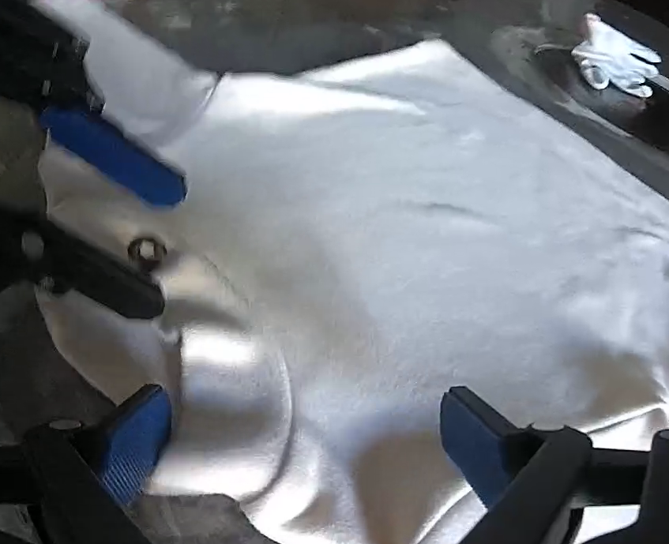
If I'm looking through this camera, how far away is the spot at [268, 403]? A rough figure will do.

7 inches, roughly.

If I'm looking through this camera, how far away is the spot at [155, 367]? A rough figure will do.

7 inches, roughly.

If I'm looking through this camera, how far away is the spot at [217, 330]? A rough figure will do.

7 inches, roughly.

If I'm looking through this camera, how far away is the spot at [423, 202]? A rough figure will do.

11 inches, roughly.

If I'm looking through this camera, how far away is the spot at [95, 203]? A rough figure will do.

9 inches, roughly.

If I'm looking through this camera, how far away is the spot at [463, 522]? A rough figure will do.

6 inches, roughly.

